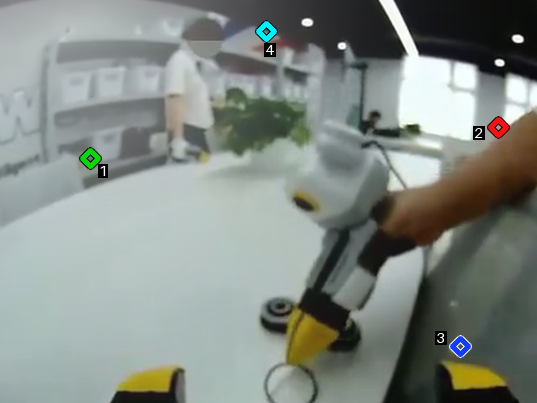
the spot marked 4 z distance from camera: 3.57 metres.
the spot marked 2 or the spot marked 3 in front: The spot marked 3.
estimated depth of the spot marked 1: 1.99 metres.
